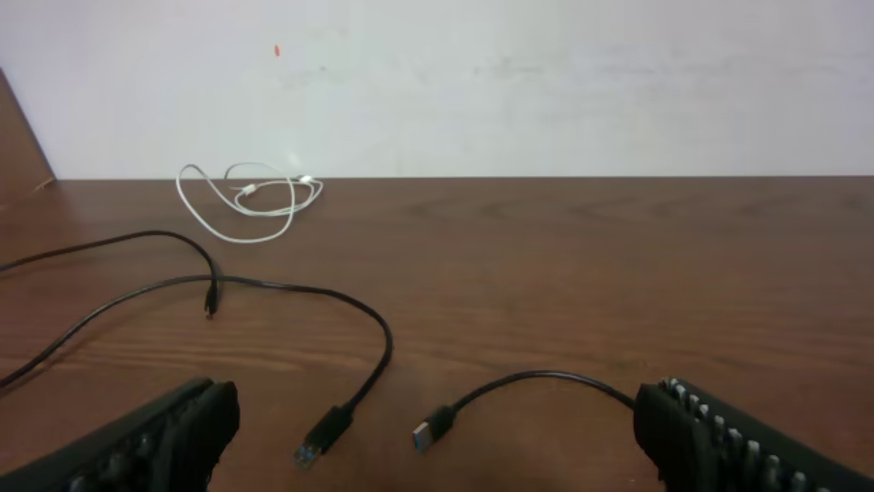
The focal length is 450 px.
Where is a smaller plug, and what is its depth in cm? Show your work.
Position in the image: (432, 429)
Endpoints: (415, 446), (453, 408)
Apparent size = √((453 - 415)² + (446 - 408)²) = 54 px
Real size ≈ 3.4 cm
Depth = focal length · real size / apparent size = 450 · 3.4 / 54 = 28.3 cm
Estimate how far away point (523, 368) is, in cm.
31.9
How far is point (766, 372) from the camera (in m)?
0.312
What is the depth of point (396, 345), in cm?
34.0
